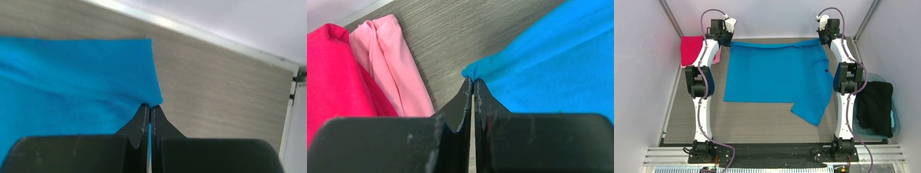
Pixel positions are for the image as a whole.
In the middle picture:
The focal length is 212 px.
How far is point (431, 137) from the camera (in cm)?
3.4
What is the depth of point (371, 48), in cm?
24.4
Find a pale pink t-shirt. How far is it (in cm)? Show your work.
Pixel: (395, 69)
Endpoints: (373, 78), (414, 61)
Span in the image = √((414 - 373)² + (78 - 61)²) = 44 px
Physical span ≈ 4.9 cm
Depth = focal length × physical span / span in the image = 212 × 4.9 / 44 = 23.6 cm
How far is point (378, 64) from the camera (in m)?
0.24
